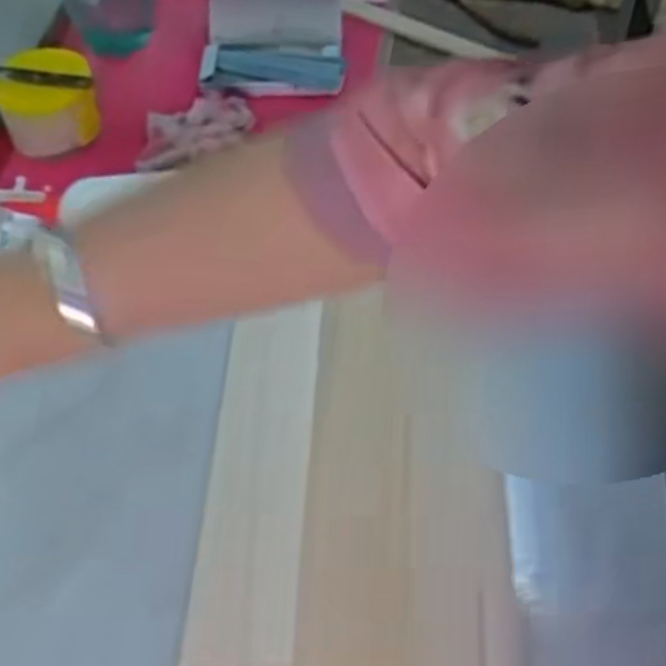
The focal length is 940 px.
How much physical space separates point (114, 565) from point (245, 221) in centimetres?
24.6

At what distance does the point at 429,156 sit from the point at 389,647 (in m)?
0.318

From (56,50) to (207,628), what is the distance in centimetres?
48.6

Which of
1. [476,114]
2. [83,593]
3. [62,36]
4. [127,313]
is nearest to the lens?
[476,114]

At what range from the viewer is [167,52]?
0.939 m

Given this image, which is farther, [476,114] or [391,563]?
[391,563]

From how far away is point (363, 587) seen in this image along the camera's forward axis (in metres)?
0.558

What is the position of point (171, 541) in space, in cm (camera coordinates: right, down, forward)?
(-9.0, 11.6, 54.1)

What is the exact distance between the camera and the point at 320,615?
55.0cm

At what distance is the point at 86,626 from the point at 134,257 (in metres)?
0.230

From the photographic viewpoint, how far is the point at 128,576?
1.747ft

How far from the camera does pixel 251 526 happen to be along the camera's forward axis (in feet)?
1.798

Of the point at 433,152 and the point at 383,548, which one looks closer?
the point at 433,152

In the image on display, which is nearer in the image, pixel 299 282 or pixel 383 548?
pixel 299 282

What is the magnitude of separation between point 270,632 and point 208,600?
0.039 meters

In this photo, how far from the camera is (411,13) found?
0.883m

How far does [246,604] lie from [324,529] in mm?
60

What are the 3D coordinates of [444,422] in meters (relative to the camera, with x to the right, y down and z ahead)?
(0.066, 0.053, 0.568)

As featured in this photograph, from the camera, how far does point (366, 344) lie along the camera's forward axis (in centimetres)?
55.3

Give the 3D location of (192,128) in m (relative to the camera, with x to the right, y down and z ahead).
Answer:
(-0.111, -0.160, 0.732)

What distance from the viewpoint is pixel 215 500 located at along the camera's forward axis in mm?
544

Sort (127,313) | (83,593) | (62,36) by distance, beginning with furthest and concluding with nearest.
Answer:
(62,36)
(83,593)
(127,313)

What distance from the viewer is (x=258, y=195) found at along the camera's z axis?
38.1 centimetres
